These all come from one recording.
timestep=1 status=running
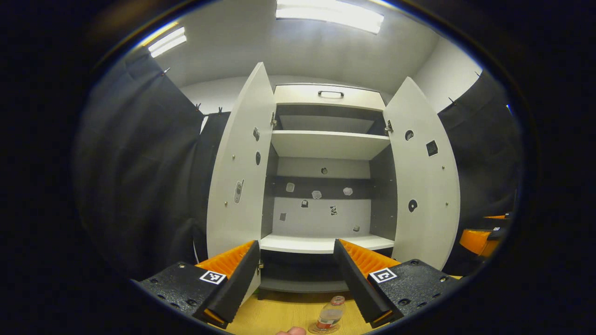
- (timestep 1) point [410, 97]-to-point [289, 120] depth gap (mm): 366
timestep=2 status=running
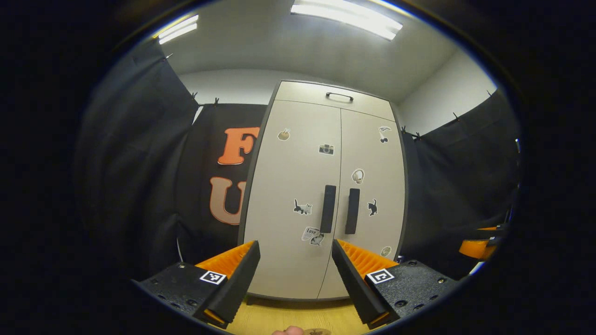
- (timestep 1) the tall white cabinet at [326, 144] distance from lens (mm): 591
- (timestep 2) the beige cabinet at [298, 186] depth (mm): 403
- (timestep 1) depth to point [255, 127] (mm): 374
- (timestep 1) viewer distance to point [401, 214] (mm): 378
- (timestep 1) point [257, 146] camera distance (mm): 393
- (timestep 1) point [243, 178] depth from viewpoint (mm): 315
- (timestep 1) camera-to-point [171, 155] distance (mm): 666
